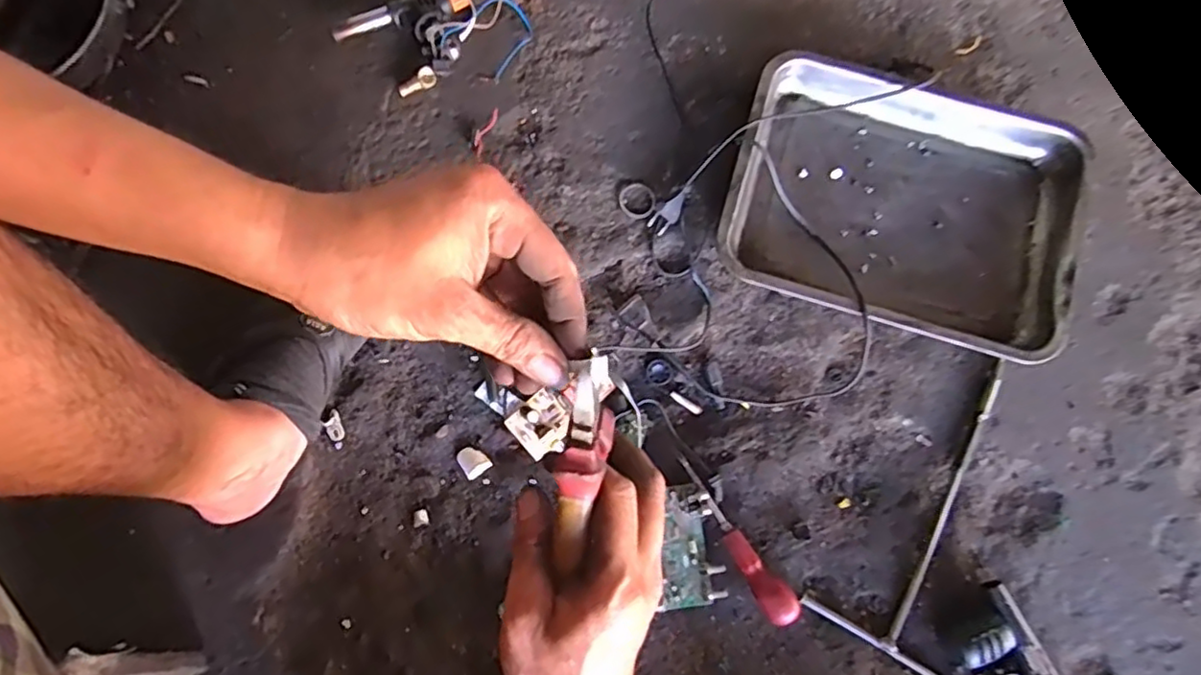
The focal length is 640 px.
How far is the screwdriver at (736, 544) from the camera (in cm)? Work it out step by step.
Edges: (680, 454), (792, 622)
Physical size parallel to the image plane: about 19.2 cm
Size in the image = sqrt((792 - 680)^2 + (622 - 454)^2) = 202 px
Distance from the camera = focal length * physical size / size in the image = 640 * 19.2 / 202 = 60.8 cm
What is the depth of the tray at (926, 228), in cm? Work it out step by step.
Edges: (738, 155), (1078, 252)
Physical size parallel to the image plane: about 37.3 cm
Size in the image = sqrt((1078 - 738)^2 + (252 - 155)^2) = 354 px
Distance from the camera = focal length * physical size / size in the image = 640 * 37.3 / 354 = 67.4 cm
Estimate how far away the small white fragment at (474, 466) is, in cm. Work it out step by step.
Edges: (463, 448), (482, 474)
Physical size parallel to the image plane: about 3.3 cm
Size in the image = sqrt((482 - 463)^2 + (474 - 448)^2) = 32 px
Distance from the camera = focal length * physical size / size in the image = 640 * 3.3 / 32 = 66.0 cm
